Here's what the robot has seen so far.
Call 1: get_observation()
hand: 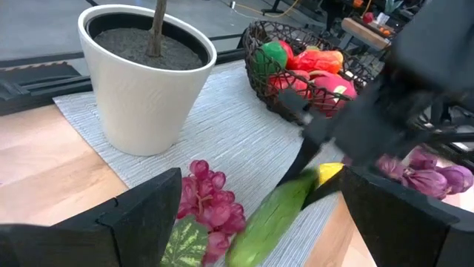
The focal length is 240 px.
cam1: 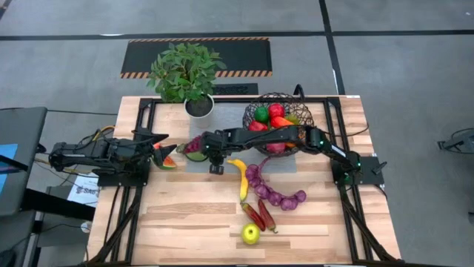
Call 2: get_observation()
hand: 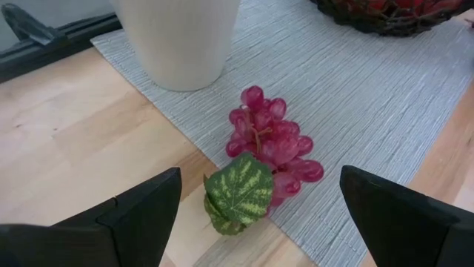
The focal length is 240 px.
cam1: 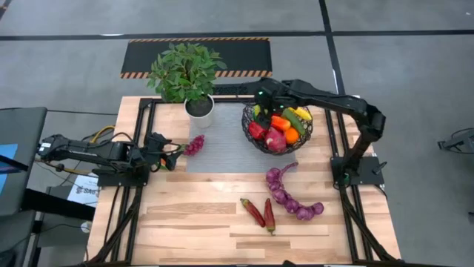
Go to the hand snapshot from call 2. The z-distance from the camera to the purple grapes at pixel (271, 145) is 7.1 inches.
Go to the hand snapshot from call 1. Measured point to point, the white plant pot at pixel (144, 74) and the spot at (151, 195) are 6.2 inches apart.
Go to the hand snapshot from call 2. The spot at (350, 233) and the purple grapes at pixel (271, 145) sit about 4.1 inches from each other.
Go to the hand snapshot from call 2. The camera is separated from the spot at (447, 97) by 12.1 inches.
